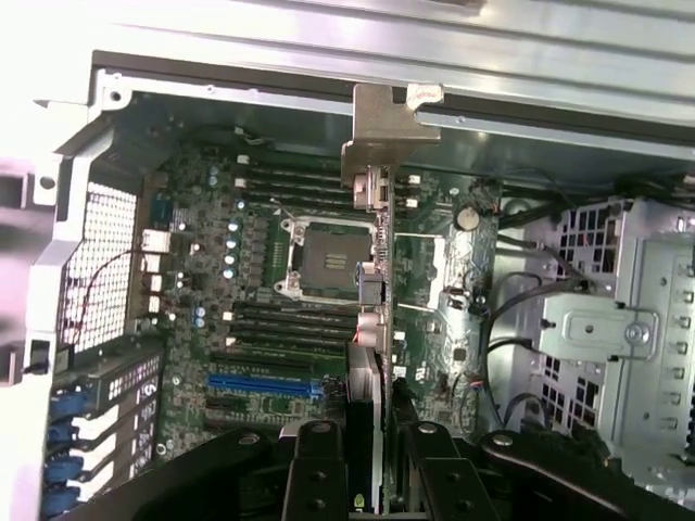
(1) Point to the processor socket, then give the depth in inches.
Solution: (327, 262), 15.0 inches
